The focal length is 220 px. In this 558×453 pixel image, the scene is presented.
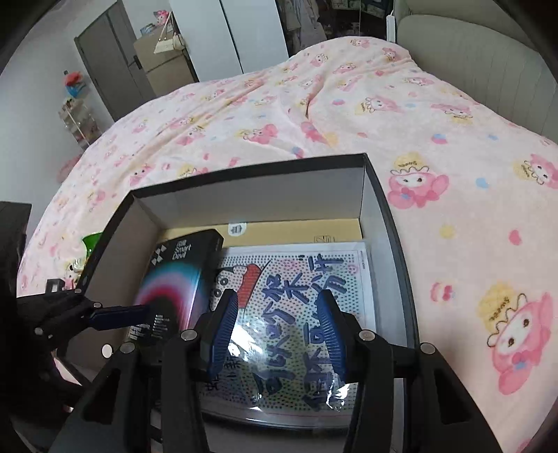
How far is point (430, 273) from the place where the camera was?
166mm

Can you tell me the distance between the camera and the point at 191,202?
250 millimetres

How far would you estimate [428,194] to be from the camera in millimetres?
205

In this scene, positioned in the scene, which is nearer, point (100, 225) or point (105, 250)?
point (105, 250)

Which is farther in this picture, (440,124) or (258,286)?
(440,124)

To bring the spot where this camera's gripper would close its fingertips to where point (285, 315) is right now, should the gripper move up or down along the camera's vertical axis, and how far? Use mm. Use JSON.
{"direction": "down", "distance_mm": 30}

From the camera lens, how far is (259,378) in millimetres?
147

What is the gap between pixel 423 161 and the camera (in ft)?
0.753

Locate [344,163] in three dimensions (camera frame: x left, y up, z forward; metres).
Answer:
(-0.065, 0.072, 0.192)

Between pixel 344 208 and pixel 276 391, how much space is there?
19.9 cm

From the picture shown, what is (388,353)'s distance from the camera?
0.065 meters

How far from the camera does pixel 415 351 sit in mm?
66

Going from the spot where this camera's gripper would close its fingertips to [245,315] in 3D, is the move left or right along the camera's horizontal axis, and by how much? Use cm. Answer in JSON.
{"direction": "left", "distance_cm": 2.9}

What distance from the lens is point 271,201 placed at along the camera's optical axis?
239 millimetres

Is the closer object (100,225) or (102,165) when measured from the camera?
(100,225)

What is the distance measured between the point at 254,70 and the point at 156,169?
1460 millimetres

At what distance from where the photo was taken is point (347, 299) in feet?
0.577

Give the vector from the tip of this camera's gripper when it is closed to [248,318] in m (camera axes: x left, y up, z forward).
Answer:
(0.026, -0.034, 0.051)

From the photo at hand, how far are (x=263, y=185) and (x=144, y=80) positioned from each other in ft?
8.498

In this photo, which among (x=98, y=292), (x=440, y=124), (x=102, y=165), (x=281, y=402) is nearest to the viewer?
(x=281, y=402)

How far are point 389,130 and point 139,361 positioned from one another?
40.2 centimetres

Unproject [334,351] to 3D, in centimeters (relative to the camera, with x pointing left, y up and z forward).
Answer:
(-2.5, -4.8, 8.1)

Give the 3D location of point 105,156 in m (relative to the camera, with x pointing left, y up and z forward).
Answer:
(0.736, 0.352, 0.656)

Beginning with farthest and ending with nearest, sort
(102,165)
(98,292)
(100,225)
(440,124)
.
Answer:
1. (102,165)
2. (100,225)
3. (440,124)
4. (98,292)

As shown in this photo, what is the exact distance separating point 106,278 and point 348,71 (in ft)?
2.511

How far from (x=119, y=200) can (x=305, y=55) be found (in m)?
0.872

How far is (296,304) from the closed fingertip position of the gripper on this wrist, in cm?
5.8
